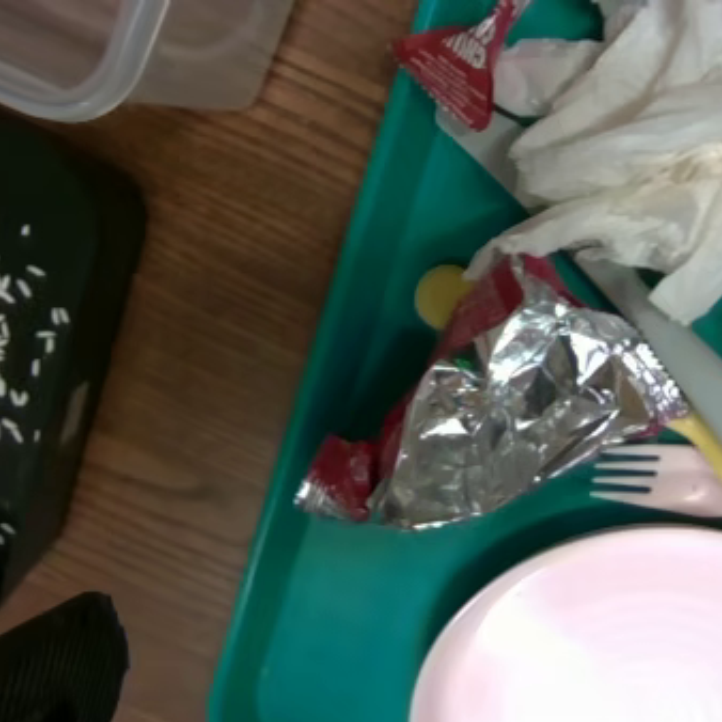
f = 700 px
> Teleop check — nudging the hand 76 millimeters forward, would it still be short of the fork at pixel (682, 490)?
yes
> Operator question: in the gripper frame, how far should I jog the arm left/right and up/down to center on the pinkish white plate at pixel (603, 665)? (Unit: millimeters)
To line the gripper up with the pinkish white plate at pixel (603, 665) in its own frame, it should move 57 millimeters right and 142 millimeters down.
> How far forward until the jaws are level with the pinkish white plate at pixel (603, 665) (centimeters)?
Roughly 12.2 centimeters.
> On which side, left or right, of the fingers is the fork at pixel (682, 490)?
Right.
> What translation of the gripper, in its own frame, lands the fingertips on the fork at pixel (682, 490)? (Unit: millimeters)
The hand-frame displacement from the fingertips to the fork at pixel (682, 490) is 79 millimeters right, 66 millimeters down and 130 millimeters forward.
